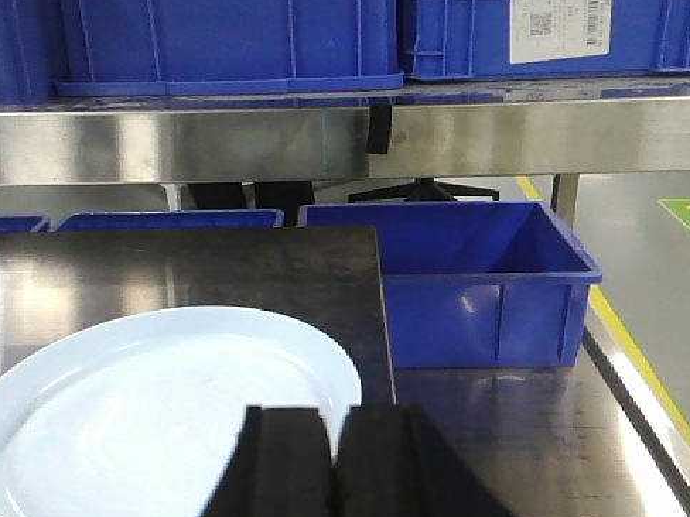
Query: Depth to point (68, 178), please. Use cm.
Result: 57.7 centimeters
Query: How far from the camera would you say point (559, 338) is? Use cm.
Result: 109.2 centimeters
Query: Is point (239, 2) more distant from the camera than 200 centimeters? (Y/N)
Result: N
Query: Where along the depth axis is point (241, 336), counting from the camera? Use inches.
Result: 16.2 inches
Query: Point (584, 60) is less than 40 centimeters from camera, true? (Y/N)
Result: N
